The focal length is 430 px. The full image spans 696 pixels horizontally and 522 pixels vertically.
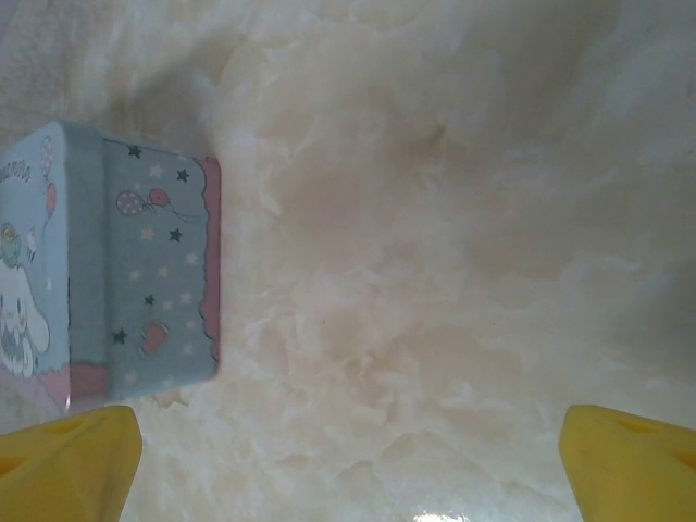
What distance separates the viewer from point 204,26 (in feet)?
0.79

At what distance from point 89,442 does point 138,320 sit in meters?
0.13

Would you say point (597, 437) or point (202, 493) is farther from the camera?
point (202, 493)

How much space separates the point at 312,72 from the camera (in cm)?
18.6

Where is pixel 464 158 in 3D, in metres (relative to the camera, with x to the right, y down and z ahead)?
(0.039, -0.036, 0.142)

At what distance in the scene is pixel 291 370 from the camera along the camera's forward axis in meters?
0.20

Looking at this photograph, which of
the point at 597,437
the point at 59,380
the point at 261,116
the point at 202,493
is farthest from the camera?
the point at 202,493

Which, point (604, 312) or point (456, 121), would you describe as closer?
point (604, 312)

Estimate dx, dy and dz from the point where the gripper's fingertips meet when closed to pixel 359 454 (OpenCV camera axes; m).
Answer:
(0.004, 0.040, 0.078)

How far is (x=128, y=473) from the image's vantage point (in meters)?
0.09

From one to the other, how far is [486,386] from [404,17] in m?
0.13

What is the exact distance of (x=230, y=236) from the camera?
22.5 centimetres

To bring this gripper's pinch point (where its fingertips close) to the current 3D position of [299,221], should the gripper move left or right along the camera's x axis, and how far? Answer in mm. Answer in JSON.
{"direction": "left", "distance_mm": 22}

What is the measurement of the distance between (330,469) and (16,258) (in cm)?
18.5

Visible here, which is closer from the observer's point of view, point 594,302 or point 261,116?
point 594,302

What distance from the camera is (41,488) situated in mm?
67

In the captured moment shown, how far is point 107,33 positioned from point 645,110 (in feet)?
1.20

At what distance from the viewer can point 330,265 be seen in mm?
180

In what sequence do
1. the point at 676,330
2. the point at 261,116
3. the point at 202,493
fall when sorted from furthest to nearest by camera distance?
the point at 202,493, the point at 261,116, the point at 676,330

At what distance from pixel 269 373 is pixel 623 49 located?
182 millimetres

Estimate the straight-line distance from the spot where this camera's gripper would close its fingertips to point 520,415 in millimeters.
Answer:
65

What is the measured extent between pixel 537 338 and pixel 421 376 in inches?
1.71

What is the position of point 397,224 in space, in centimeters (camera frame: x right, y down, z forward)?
(1.8, -1.5, 15.9)

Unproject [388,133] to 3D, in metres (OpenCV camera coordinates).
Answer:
(0.015, -0.050, 0.161)

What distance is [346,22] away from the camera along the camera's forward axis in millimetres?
174

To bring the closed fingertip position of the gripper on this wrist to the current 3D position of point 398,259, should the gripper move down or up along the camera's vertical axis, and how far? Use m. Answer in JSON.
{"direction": "up", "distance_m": 0.038}

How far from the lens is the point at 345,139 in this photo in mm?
175
